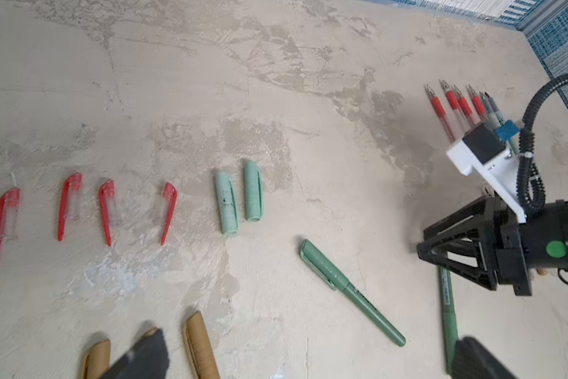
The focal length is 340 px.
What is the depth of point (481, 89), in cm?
61.3
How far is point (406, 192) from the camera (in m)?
0.431
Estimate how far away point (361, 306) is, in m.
0.333
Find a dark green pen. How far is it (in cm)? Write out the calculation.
Location: (313, 256)
Edge pixels: (301, 246), (403, 345)
Span in the image = √((403 − 301)² + (345 − 246)²) = 142 px
Actual span ≈ 13.7 cm
Depth = focal length × actual span / span in the image = 340 × 13.7 / 142 = 32.8 cm
